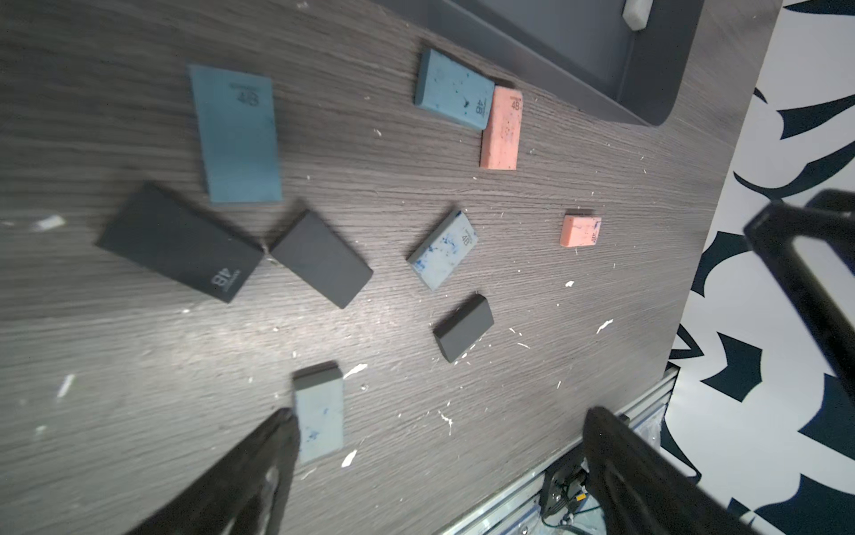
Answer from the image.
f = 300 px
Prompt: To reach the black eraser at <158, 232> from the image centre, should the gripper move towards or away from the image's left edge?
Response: towards

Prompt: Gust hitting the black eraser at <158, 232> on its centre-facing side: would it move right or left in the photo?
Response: left

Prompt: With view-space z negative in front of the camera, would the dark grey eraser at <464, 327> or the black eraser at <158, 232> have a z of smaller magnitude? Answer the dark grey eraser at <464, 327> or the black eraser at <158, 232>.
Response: the black eraser

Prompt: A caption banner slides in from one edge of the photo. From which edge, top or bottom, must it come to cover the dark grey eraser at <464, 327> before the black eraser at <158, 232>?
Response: bottom

